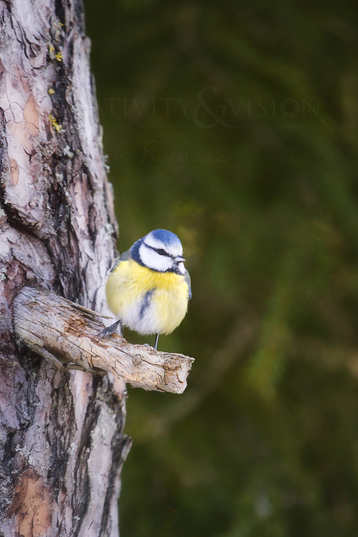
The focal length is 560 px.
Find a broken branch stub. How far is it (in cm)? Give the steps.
Pixel: (84, 348)
Endpoints: (13, 309), (186, 385)
Apparent span = √((186 - 13)² + (385 - 309)²) = 189 px
Physical span ≈ 12.0 cm
Distance from the camera = focal length × physical span / apparent span = 560 × 12.0 / 189 = 35.6 cm
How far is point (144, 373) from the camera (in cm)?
33.4
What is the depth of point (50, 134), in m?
0.396
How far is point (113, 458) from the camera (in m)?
0.426
